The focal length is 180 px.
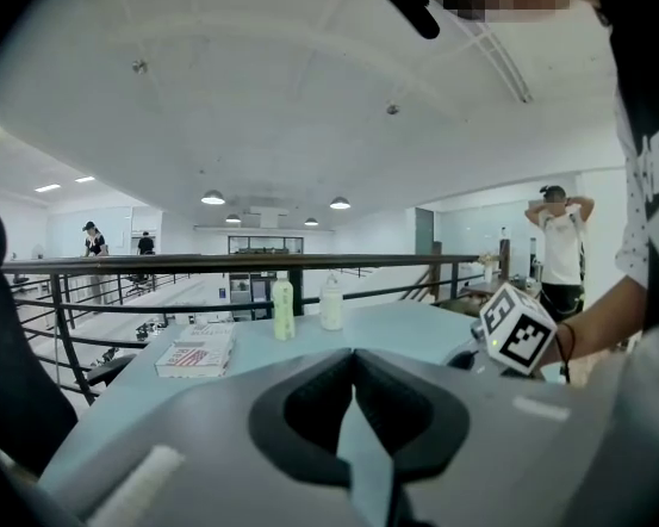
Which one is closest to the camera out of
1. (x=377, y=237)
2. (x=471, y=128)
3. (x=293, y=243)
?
(x=471, y=128)

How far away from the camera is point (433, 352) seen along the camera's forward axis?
0.447m

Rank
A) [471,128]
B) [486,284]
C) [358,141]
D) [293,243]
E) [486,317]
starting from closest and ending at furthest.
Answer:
[486,317], [486,284], [471,128], [358,141], [293,243]

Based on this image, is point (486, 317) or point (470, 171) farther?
point (470, 171)

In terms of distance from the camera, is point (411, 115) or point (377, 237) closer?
point (411, 115)

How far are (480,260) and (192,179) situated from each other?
649.4 centimetres

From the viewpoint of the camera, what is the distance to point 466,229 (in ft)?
13.353

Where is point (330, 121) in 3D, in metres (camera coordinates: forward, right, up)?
(2.972, -0.039, 2.780)

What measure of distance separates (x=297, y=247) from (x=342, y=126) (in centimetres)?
574.2

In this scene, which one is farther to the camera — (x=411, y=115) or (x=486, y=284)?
(x=411, y=115)

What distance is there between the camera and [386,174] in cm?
451.7

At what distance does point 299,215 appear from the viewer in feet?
24.775

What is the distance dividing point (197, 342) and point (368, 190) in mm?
5754

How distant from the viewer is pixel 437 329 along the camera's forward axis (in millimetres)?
597

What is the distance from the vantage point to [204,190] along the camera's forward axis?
4.961 meters

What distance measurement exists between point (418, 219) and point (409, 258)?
395.5cm

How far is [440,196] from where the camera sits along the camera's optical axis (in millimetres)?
3191

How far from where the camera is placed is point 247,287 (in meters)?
8.535

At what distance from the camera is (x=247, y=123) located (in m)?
2.854

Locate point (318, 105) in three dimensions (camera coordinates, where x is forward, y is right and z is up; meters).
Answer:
(2.569, -0.259, 2.775)

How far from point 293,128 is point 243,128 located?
1.011 metres

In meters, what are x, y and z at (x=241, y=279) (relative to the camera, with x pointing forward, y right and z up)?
(8.481, -4.323, -0.788)

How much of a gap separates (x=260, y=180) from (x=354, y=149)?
10.110ft
